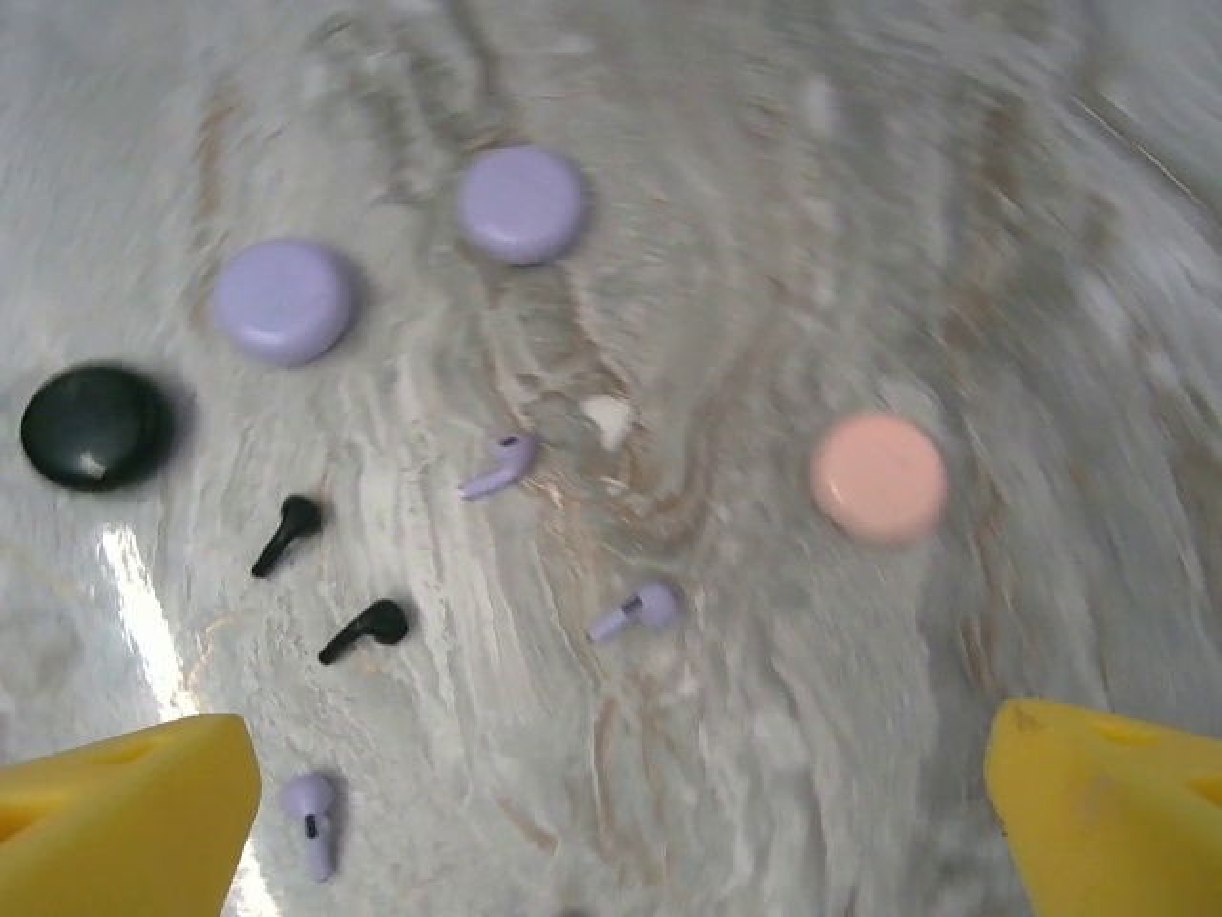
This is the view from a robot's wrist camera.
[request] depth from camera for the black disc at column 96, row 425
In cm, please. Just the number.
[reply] 26.3
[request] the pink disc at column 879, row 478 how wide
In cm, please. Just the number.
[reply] 5.0
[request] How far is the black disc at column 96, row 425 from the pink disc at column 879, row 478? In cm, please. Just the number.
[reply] 28.2
